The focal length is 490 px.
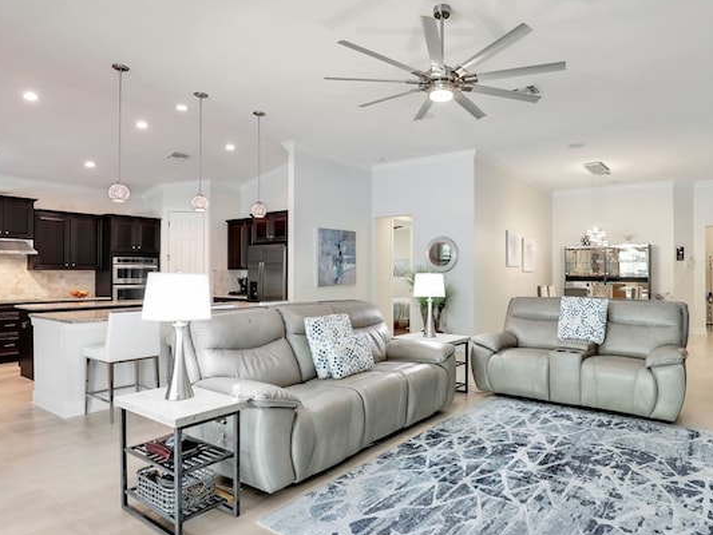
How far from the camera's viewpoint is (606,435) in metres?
3.63

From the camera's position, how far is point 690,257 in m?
9.11

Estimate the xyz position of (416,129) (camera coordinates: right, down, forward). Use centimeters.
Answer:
(72, -165, 590)

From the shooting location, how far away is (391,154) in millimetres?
7117

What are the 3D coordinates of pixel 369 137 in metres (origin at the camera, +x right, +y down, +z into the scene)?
(0.17, -1.63, 6.22)

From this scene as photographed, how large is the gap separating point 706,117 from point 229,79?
504cm

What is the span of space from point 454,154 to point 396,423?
4.55 m

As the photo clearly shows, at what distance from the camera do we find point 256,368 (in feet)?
11.0

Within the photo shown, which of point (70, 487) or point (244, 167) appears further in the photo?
point (244, 167)

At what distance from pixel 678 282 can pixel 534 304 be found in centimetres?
568

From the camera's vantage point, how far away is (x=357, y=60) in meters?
4.01

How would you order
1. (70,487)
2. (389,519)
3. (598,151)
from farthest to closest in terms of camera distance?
(598,151), (70,487), (389,519)

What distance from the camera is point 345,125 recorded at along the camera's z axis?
5.71 meters

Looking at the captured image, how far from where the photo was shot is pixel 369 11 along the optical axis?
3281mm

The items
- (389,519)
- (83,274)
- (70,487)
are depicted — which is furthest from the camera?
(83,274)

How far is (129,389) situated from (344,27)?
3821mm

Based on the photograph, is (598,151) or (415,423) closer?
(415,423)

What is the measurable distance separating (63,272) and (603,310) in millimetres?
8118

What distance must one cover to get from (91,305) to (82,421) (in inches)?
90.7

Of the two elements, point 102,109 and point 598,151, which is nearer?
point 102,109

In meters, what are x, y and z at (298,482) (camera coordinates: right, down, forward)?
(-0.33, 1.24, 2.81)

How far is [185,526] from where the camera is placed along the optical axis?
97.1 inches

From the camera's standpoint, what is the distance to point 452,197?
709 cm
